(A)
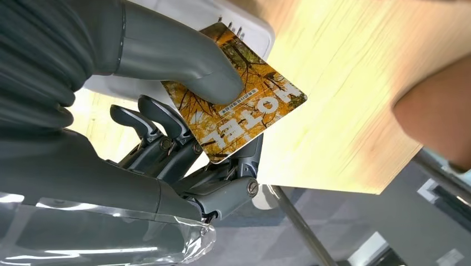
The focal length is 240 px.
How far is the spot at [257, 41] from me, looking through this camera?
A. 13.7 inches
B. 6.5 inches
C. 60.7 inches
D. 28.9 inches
B.
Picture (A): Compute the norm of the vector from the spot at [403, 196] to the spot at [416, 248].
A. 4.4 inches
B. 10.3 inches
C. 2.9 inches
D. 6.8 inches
D.
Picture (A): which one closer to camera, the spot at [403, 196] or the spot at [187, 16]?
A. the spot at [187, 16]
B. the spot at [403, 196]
A.
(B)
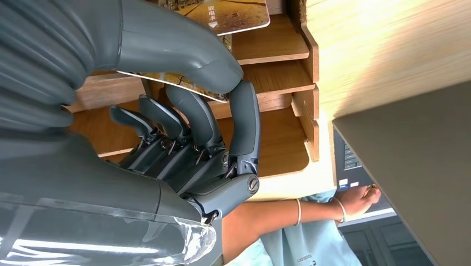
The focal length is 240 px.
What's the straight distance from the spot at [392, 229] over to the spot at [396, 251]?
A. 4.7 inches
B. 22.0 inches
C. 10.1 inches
C.
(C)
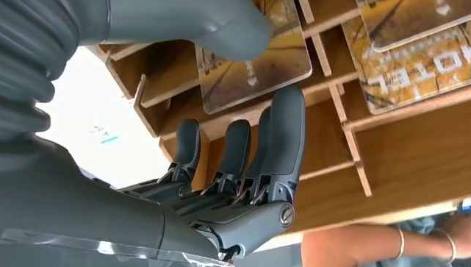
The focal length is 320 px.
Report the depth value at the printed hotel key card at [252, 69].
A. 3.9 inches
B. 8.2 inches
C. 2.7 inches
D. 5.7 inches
D.
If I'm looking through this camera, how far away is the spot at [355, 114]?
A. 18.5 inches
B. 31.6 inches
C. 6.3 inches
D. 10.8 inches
C.
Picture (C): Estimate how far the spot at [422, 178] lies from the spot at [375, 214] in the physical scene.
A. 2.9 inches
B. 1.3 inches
B.
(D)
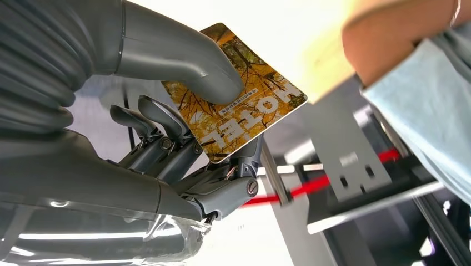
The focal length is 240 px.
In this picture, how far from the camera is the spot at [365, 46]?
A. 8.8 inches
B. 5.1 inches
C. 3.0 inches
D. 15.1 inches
D.
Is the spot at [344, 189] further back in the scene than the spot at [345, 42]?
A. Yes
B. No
A.
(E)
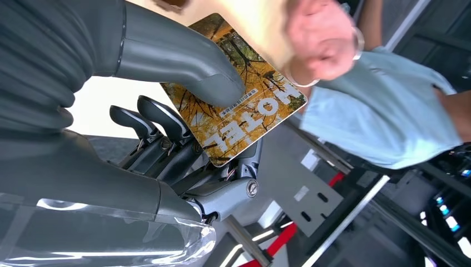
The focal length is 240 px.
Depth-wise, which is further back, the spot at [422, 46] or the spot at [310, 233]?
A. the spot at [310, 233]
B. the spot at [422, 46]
B.
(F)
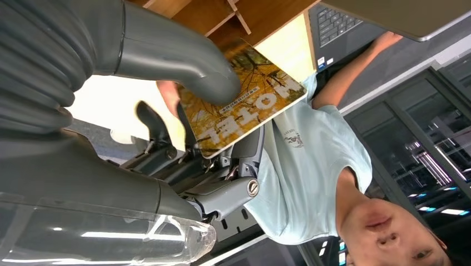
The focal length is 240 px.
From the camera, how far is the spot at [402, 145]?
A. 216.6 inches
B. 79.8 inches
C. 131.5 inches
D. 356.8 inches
C.
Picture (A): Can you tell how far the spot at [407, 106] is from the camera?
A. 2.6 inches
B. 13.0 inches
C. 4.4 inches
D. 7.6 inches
B.
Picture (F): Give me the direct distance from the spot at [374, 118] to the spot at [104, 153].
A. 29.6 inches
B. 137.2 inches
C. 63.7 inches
B.
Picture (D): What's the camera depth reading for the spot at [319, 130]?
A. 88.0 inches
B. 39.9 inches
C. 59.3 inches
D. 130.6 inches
B.
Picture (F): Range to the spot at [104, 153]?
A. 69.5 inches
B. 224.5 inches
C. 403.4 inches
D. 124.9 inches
A.
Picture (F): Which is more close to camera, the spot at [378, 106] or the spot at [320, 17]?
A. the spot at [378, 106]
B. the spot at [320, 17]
B.
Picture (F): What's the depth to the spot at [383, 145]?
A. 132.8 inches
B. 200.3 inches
A.
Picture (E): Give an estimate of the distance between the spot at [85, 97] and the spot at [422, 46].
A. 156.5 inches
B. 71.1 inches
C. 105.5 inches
A.
